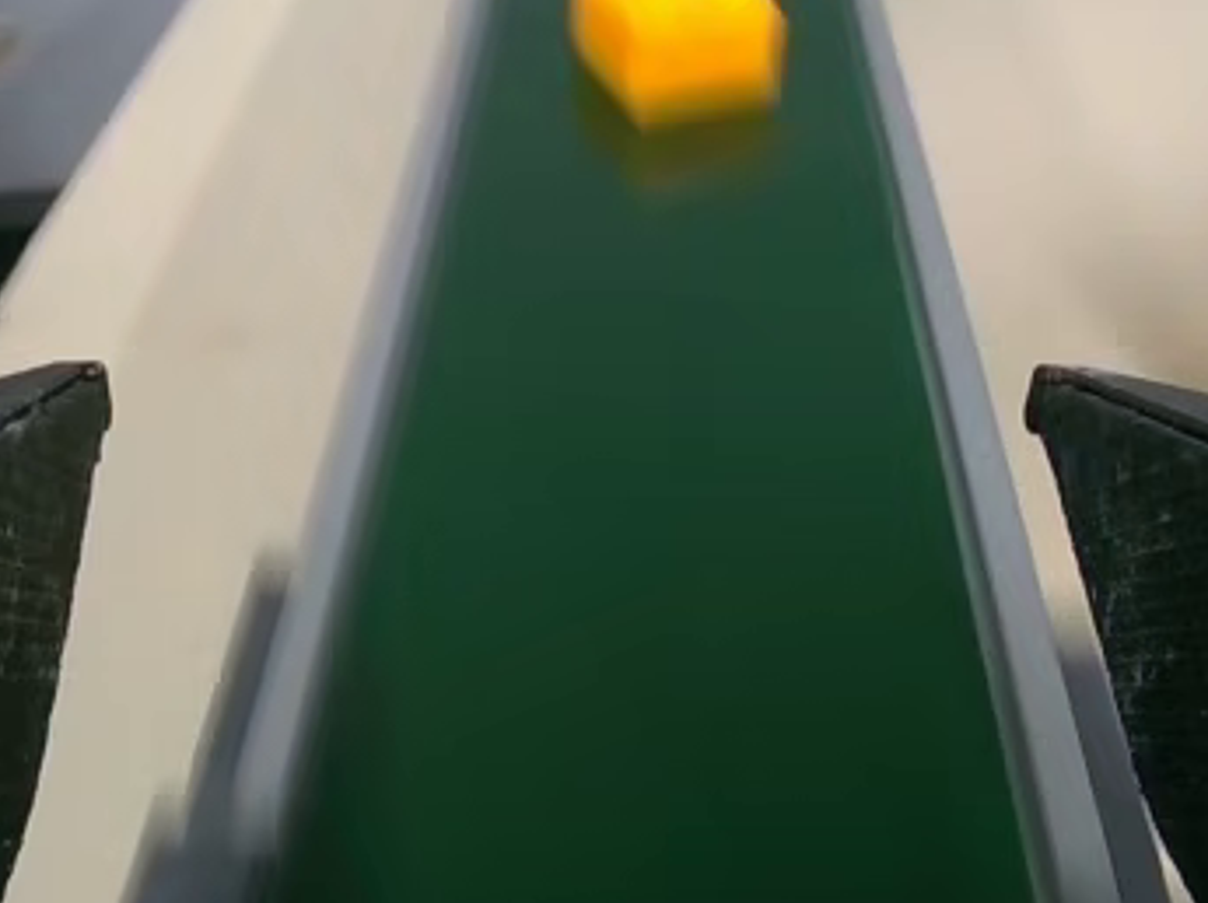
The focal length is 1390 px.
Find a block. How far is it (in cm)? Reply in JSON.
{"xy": [681, 22], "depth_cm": 24.7}
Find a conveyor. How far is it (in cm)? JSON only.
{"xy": [674, 610], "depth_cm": 15.8}
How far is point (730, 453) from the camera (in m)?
0.179
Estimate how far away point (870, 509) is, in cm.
17.0
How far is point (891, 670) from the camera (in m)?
0.150
